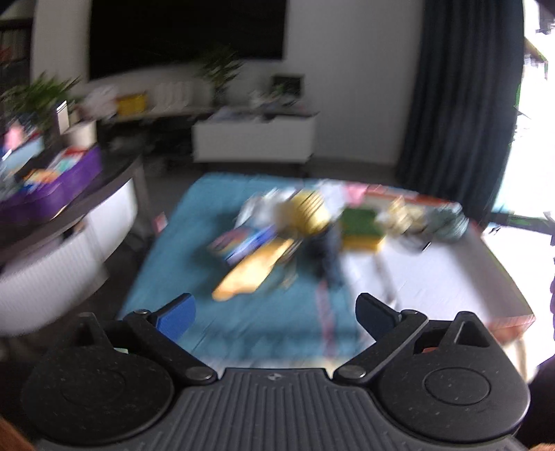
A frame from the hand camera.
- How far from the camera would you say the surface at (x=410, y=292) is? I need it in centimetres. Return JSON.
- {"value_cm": 32.8}
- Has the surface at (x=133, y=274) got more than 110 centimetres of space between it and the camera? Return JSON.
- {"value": false}
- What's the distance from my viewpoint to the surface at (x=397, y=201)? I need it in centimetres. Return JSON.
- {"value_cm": 43.1}
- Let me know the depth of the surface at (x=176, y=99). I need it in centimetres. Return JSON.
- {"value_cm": 139.7}
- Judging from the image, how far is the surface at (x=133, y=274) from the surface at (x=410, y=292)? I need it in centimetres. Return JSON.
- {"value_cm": 86.7}
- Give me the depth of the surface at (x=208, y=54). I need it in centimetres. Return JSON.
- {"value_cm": 111.7}
